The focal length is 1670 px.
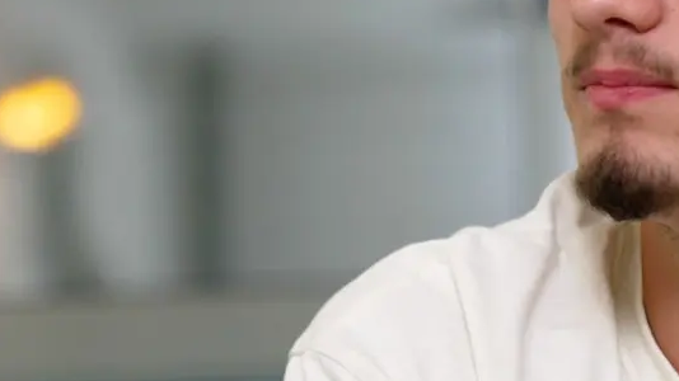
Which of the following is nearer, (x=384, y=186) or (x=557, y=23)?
(x=557, y=23)

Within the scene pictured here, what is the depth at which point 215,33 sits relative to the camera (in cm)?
273

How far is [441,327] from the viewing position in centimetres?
138

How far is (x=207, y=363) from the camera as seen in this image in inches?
103

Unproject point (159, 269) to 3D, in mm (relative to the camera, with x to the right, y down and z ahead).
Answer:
(-295, 130, 2748)

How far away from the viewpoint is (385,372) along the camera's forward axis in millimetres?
1331

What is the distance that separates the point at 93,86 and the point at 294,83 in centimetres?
33

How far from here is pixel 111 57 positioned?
2.74 meters

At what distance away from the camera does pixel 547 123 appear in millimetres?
2559

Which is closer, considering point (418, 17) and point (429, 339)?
point (429, 339)

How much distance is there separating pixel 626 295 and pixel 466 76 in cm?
129

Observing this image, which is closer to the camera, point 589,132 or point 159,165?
point 589,132

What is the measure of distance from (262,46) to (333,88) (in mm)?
136

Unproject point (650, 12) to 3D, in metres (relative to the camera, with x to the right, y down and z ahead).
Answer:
(0.24, -0.14, 1.28)

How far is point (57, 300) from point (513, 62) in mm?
828

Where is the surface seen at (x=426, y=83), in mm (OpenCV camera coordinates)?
(141, -174, 2705)

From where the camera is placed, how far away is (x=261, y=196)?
2761 mm

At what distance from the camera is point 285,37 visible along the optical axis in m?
2.73

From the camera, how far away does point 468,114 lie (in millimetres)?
2697

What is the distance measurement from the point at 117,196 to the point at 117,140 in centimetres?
9

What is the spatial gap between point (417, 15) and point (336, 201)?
1.09 feet
